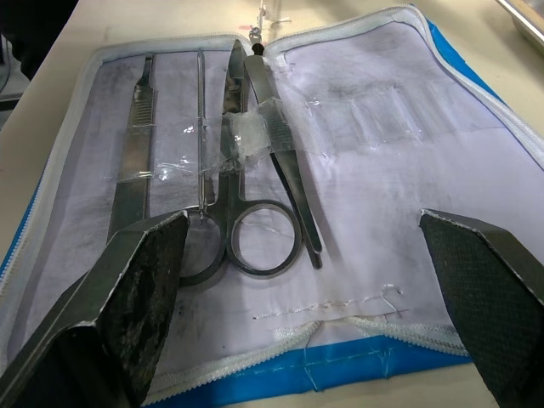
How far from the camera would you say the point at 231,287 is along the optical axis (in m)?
0.094

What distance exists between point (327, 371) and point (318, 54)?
13.7cm

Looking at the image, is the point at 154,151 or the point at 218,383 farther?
the point at 154,151

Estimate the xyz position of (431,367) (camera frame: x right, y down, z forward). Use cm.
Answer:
(3.8, 4.0, 7.9)

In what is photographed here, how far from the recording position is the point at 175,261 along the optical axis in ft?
0.291

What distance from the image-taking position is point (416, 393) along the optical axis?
0.075 m

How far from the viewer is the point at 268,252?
0.100 m

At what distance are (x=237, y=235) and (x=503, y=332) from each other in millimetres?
70

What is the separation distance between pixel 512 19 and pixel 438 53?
0.078 meters

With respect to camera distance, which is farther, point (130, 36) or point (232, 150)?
point (130, 36)

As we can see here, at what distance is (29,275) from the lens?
94 millimetres

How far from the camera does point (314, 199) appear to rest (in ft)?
0.356

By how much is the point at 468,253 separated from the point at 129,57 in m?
0.175

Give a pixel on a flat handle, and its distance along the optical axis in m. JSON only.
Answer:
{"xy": [137, 162], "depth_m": 0.121}

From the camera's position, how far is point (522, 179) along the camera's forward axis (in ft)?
0.354

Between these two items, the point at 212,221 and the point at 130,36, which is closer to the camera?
the point at 212,221

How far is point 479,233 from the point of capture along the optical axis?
0.235 feet

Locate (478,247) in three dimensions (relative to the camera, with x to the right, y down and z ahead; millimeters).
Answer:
(44, 10, 71)
